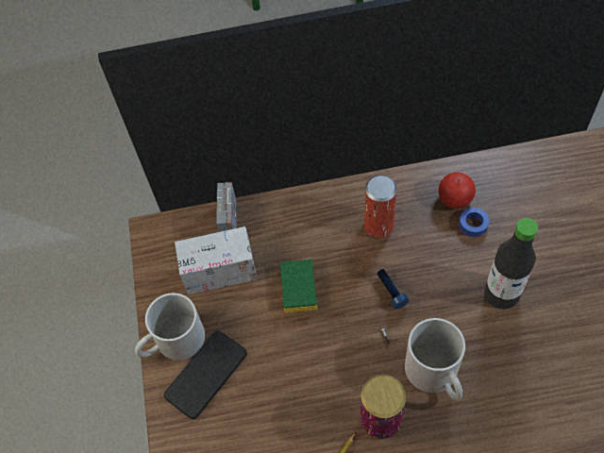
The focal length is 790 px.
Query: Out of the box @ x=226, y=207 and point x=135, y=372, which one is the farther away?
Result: Point x=135, y=372.
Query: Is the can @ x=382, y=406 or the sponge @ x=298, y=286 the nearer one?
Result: The can.
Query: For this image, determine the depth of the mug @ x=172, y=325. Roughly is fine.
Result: Approx. 5 ft.
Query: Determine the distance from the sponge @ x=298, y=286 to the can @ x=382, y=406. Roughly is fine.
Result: Approx. 1 ft.
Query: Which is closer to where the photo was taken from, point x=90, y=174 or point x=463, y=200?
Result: Point x=463, y=200.
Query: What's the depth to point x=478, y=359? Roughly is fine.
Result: Approx. 4 ft.
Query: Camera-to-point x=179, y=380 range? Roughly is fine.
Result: Approx. 4 ft.
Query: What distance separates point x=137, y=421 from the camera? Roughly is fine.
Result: Approx. 7 ft.
